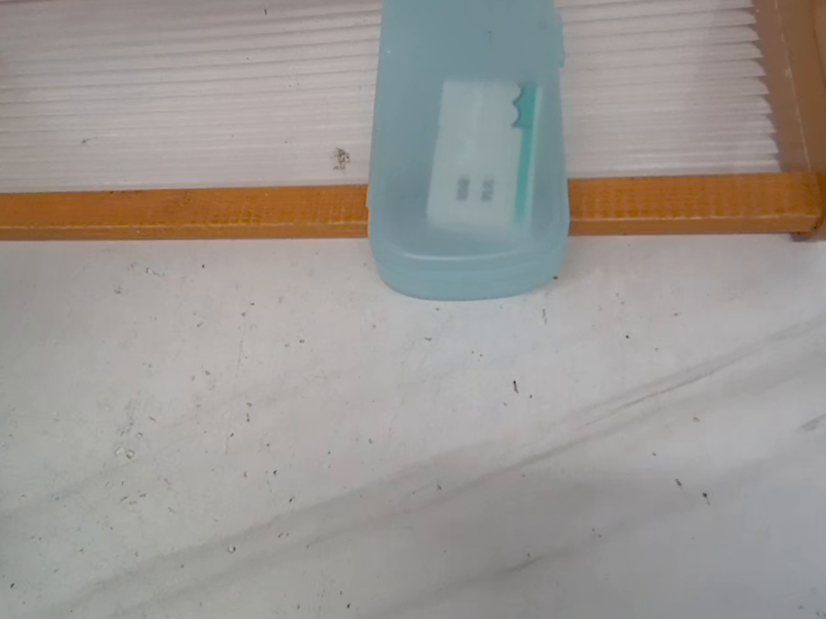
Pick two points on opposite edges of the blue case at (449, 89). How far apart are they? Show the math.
True size: about 7.6 cm
Opposite edges: (376, 92), (558, 85)
Size in pixels = sqrt((558 - 376)^2 + (92 - 85)^2) = 182 px
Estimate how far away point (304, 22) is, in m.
0.30
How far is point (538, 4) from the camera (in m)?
0.27
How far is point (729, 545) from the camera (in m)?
0.19
